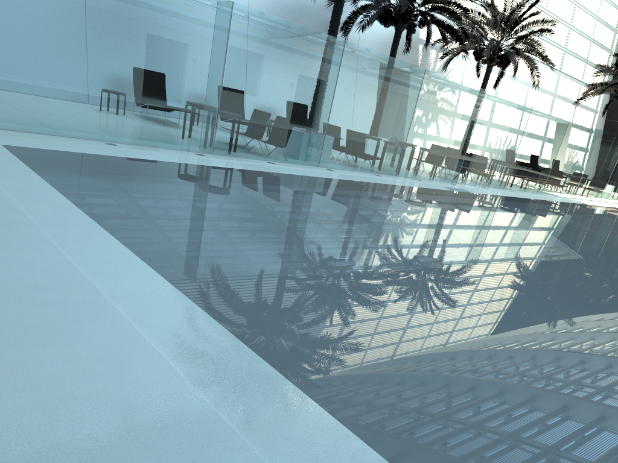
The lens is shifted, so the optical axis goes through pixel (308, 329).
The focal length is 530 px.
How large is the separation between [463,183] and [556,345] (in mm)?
12808

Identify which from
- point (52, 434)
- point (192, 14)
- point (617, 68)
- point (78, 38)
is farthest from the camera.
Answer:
point (617, 68)

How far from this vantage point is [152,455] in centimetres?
213

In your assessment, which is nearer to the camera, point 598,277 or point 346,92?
point 598,277

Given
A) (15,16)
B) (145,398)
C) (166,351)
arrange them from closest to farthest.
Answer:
1. (145,398)
2. (166,351)
3. (15,16)

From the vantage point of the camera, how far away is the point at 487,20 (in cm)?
2103

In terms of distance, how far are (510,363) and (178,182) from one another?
5364 mm

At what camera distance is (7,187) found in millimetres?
5276

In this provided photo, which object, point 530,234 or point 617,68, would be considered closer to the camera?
point 530,234

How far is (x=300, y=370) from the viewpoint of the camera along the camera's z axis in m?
3.15

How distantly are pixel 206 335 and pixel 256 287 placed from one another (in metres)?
1.09

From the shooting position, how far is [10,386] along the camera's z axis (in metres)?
2.34

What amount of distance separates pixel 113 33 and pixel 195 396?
8.06 m

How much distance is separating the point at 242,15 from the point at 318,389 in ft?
29.5

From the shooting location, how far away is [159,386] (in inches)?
102

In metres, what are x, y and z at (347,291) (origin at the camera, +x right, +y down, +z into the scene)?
(0.35, -0.34, 4.67)

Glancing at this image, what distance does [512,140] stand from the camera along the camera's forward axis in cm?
1685

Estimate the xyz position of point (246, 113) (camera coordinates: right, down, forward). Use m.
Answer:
(-1.24, -4.29, 10.45)

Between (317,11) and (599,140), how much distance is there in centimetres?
1201

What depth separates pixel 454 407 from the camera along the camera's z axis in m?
3.14

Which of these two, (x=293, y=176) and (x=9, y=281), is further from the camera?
(x=293, y=176)

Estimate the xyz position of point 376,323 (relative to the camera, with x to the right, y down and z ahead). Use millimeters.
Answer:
(527, -46, 4118)

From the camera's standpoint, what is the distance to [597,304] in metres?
6.19
